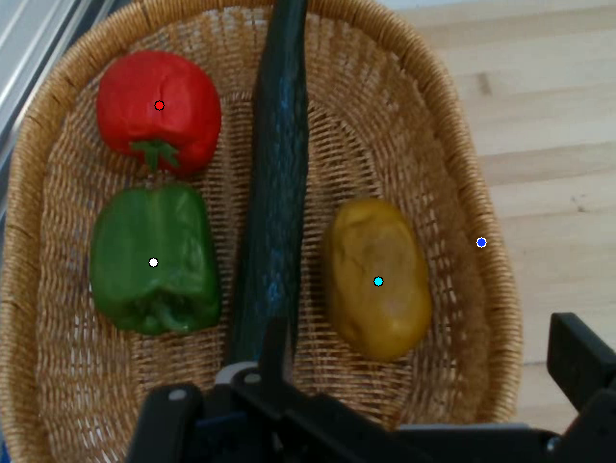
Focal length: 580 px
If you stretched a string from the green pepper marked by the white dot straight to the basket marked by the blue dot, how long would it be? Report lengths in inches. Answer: about 6.9 in
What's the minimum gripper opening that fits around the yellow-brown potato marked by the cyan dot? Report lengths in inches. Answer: about 2.3 in
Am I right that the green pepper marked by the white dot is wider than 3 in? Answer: no
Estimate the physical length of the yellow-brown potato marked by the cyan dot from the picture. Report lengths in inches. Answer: about 3.6 in
